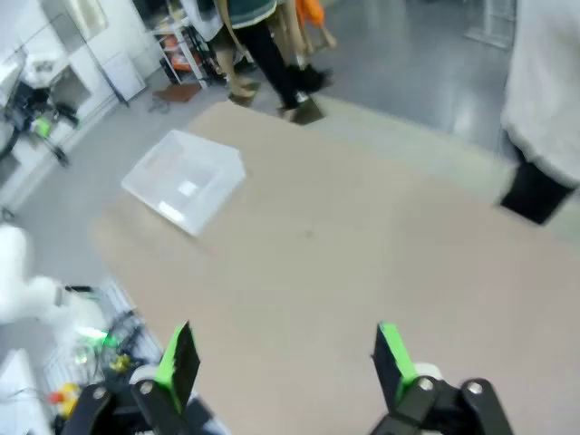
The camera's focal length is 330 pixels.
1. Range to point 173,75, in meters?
About 2.930m.
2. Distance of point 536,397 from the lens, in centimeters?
About 33.6cm.
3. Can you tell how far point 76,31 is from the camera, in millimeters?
About 2559mm.
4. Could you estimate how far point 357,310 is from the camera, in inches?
About 20.1in.
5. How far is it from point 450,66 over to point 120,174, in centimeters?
About 279.4cm.
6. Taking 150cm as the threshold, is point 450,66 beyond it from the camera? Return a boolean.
True
